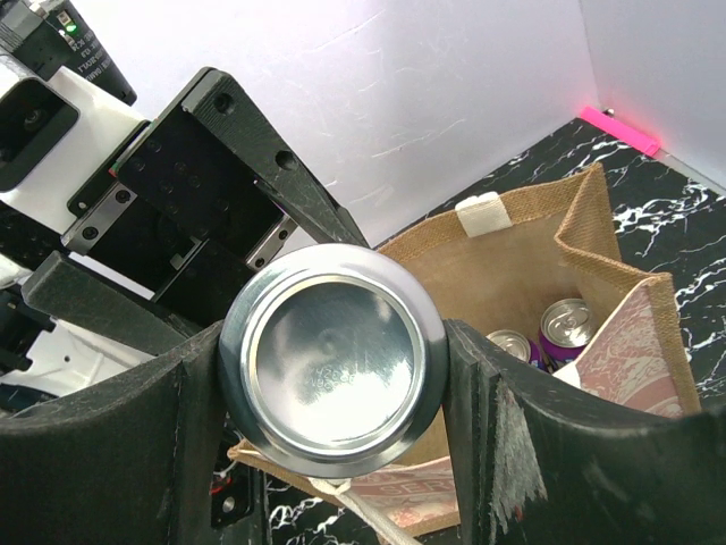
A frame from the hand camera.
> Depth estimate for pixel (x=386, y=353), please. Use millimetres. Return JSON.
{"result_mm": 122}
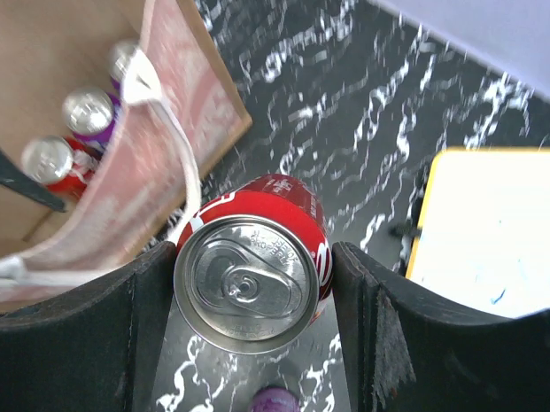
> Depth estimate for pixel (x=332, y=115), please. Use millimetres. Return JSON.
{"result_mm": 491}
